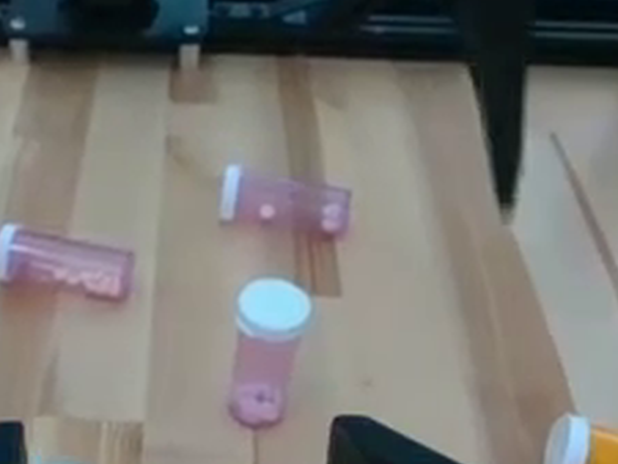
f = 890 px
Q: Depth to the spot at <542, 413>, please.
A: 39.3 cm
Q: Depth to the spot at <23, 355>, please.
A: 37.0 cm
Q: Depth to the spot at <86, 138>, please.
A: 49.7 cm
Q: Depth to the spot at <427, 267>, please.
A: 45.3 cm
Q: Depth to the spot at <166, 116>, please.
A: 52.2 cm
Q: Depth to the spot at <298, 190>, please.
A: 45.5 cm
